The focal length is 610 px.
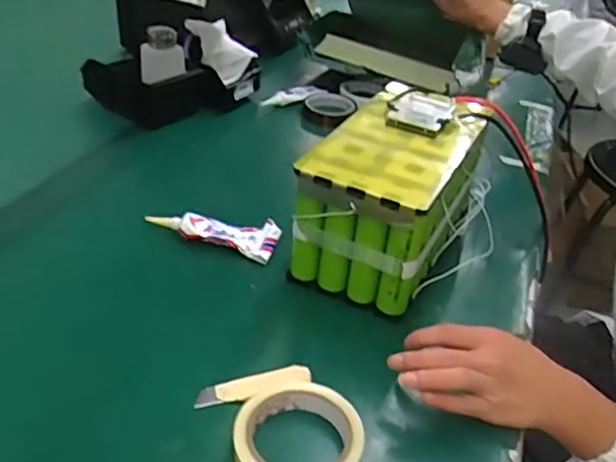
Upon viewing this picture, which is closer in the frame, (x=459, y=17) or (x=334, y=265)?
(x=334, y=265)

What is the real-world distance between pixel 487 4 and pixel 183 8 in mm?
500

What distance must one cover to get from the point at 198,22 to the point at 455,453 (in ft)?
2.60

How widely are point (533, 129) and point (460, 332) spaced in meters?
0.60

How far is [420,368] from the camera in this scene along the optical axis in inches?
20.38

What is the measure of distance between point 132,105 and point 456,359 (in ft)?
2.09

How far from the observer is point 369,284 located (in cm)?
62.7

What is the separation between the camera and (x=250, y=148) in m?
0.86

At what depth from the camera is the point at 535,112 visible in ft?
3.43

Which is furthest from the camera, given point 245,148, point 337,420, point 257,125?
point 257,125

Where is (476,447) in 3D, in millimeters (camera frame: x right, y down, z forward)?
(141, 181, 506)

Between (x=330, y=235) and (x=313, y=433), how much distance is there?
195 millimetres

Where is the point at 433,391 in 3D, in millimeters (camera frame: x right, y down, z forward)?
(104, 133, 503)

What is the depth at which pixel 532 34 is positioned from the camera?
89.4cm

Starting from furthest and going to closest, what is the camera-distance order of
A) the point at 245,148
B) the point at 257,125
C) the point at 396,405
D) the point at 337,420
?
the point at 257,125 → the point at 245,148 → the point at 396,405 → the point at 337,420

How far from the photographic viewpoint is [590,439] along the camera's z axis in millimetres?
529

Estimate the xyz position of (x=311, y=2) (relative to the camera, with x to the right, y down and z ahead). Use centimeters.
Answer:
(0.7, -48.7, 129.7)

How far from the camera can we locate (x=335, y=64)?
1.06 m

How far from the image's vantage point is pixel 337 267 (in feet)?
2.09

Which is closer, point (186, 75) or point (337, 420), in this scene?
point (337, 420)

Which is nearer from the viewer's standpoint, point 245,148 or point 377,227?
point 377,227

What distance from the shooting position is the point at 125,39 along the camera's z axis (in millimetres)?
1123

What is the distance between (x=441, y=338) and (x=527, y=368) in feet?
0.26
